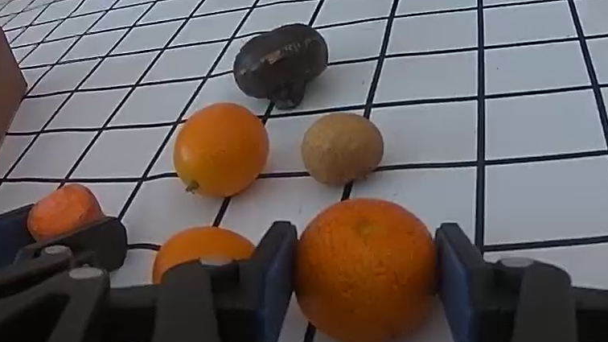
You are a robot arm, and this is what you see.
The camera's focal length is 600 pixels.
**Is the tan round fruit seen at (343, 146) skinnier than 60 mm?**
yes

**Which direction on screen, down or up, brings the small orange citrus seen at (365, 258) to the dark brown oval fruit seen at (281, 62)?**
up

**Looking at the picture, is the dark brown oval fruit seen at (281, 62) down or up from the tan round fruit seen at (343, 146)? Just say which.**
up

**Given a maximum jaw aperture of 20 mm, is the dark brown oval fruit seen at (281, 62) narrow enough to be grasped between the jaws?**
no

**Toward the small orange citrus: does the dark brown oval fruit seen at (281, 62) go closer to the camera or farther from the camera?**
closer

